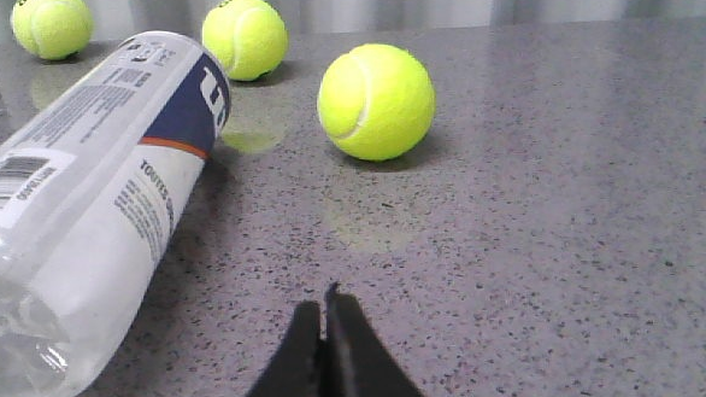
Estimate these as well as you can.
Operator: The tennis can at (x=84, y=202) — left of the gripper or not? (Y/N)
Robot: Y
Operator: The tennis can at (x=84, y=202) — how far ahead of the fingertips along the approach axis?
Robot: 7.7 centimeters
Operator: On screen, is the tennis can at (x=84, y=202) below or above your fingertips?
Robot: above
